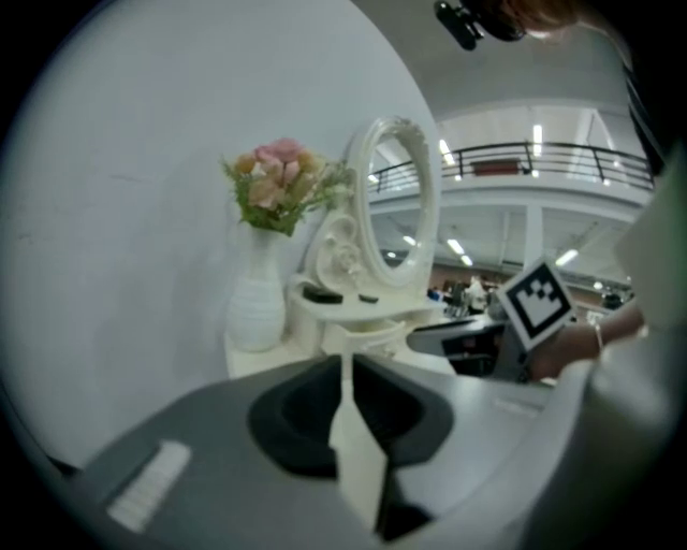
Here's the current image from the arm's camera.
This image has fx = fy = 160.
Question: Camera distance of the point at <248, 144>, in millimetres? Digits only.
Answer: 245

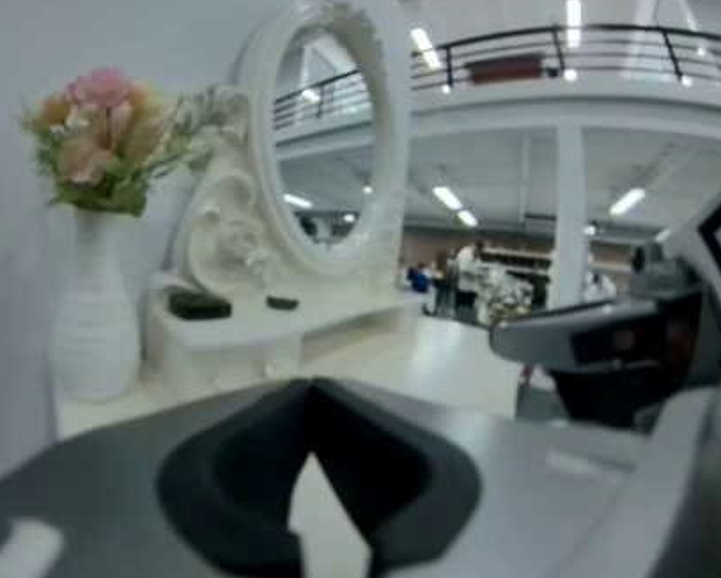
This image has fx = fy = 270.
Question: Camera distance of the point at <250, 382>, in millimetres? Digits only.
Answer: 294

